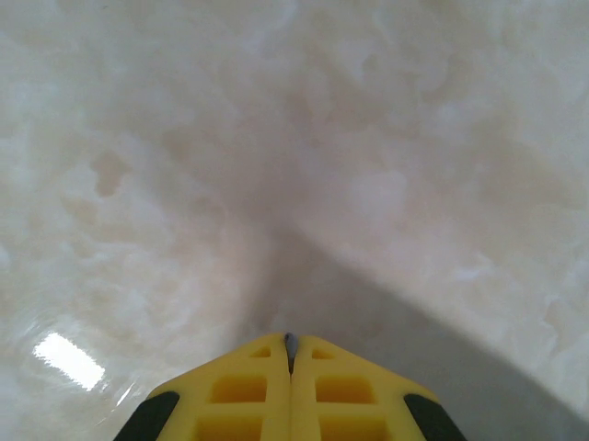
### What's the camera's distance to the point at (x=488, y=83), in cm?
13.2 centimetres

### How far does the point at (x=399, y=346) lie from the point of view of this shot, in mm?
138 millimetres

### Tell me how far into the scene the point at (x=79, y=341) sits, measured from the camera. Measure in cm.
12.1 centimetres

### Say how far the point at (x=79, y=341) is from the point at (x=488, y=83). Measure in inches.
6.7 inches

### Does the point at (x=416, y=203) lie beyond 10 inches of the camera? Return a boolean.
false

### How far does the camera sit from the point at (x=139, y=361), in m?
0.125 metres

